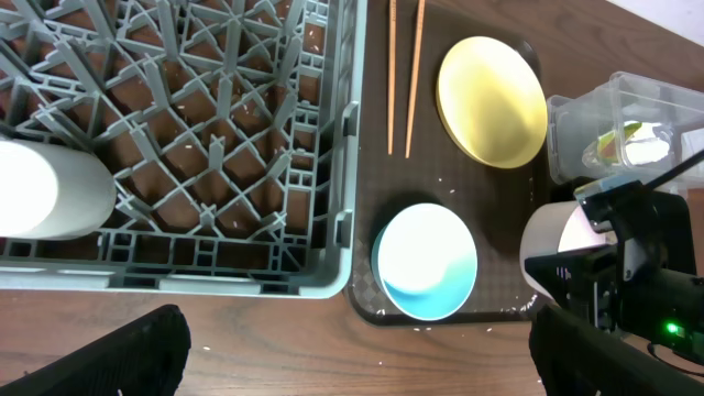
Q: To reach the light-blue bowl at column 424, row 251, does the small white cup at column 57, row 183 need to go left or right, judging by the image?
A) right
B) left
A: A
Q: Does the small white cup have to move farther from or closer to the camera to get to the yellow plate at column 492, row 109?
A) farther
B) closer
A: A
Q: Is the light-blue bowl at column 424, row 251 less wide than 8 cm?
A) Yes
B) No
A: B
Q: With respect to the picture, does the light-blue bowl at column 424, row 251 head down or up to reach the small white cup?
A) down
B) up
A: B
